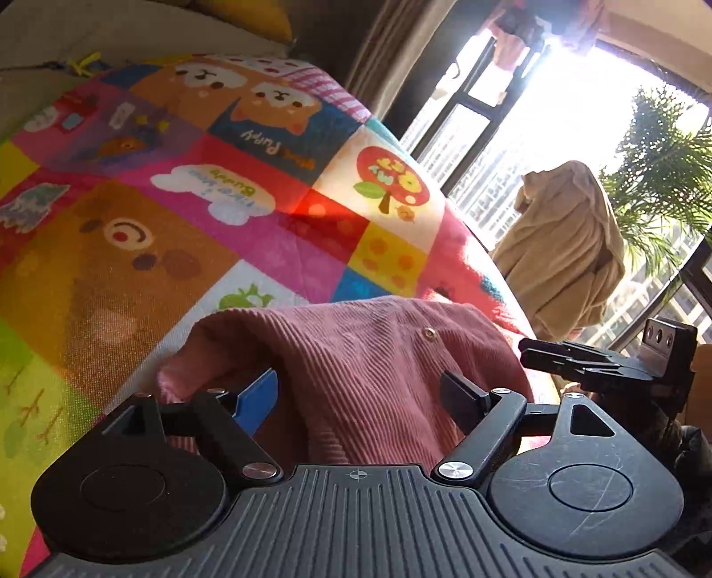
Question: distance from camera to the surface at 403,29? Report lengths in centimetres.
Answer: Approx. 78 cm

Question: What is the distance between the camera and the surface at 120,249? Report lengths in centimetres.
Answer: Approx. 23 cm

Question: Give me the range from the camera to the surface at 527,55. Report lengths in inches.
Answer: Approx. 79 in

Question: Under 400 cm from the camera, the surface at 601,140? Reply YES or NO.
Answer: YES

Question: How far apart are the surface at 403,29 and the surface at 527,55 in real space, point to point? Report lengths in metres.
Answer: Approx. 2.16 m

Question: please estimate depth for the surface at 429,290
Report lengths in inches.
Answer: Approx. 18 in

